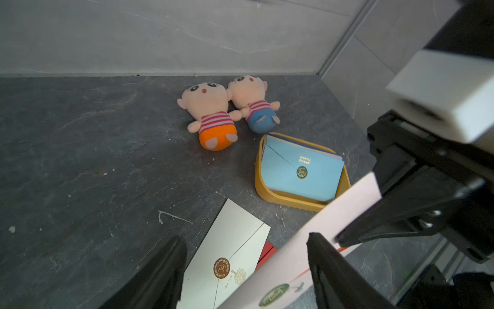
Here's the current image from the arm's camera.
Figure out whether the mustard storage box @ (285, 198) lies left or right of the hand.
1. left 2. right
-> 2
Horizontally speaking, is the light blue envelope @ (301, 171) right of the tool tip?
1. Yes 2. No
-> 1
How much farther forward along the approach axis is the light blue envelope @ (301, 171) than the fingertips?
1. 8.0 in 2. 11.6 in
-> 2
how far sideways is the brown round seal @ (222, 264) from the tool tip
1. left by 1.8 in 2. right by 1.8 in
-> 1
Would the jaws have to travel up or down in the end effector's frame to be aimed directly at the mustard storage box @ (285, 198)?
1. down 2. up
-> 1
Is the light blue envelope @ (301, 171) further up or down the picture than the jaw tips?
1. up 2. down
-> 1
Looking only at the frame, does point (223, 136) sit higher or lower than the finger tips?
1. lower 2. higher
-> 2
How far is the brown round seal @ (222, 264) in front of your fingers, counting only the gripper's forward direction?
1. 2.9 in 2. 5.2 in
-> 2
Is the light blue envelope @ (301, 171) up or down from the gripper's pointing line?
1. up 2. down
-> 2
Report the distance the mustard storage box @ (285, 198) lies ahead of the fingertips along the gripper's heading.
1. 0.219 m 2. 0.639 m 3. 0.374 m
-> 1
